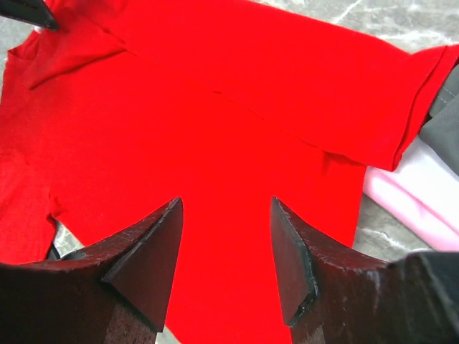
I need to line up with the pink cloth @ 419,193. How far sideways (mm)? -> 143 right
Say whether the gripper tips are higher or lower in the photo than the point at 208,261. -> higher
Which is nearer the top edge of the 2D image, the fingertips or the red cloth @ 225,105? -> the red cloth @ 225,105
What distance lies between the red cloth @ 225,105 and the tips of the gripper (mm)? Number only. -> 187
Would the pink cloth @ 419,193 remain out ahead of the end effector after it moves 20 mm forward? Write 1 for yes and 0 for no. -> 1
